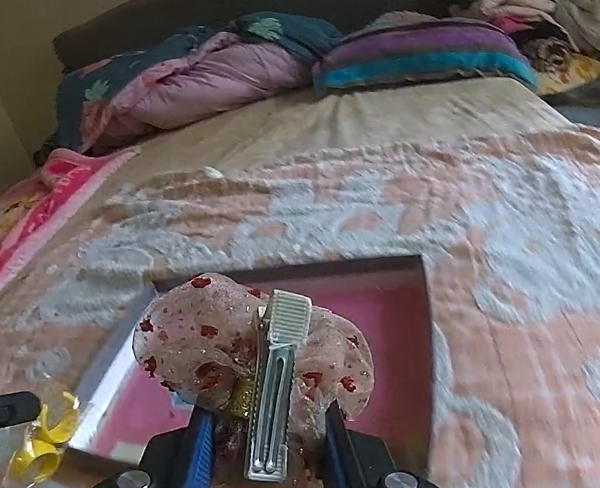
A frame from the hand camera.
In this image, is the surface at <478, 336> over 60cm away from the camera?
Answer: No
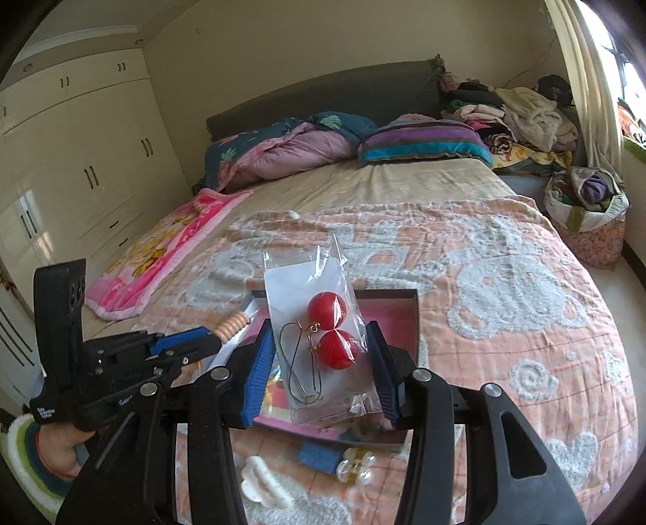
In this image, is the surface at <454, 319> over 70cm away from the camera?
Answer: No
